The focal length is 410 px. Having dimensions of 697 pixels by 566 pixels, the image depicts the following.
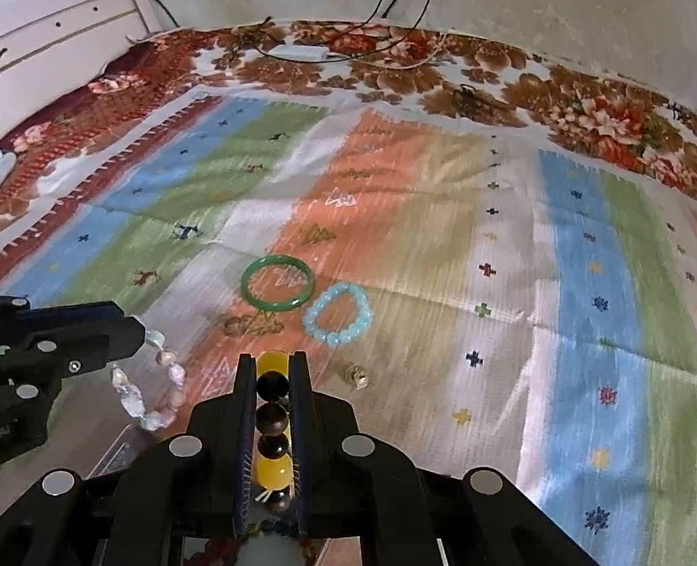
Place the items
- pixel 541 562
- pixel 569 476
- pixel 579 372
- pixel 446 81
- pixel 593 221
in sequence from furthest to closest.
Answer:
pixel 446 81
pixel 593 221
pixel 579 372
pixel 569 476
pixel 541 562

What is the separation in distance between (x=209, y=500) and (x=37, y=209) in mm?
629

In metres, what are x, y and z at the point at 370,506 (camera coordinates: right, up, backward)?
(0.005, -0.039, -0.065)

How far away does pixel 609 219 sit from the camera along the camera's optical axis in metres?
0.510

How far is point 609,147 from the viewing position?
65.5 cm

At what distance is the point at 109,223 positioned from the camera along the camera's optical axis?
457 mm

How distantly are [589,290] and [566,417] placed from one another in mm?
166

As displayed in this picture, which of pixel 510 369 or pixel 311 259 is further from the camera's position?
pixel 311 259

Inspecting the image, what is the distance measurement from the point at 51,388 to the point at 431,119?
0.709m

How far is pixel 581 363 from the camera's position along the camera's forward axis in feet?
1.118

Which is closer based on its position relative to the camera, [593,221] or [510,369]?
[510,369]

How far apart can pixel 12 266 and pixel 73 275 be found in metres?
0.115

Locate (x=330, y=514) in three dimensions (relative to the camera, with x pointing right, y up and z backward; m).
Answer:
(-0.002, -0.041, -0.065)

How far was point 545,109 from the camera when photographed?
73.3cm

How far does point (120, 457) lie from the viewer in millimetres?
209

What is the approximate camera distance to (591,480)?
26.5cm

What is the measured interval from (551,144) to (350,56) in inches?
19.90

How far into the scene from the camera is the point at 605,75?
0.788 m

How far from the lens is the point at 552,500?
0.839ft

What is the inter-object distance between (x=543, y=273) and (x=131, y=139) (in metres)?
0.684

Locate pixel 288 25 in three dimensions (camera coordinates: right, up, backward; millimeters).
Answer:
(-138, 702, -953)

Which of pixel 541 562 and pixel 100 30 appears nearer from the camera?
pixel 541 562

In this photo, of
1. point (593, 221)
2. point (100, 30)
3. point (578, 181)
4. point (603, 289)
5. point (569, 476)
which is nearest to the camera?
point (569, 476)
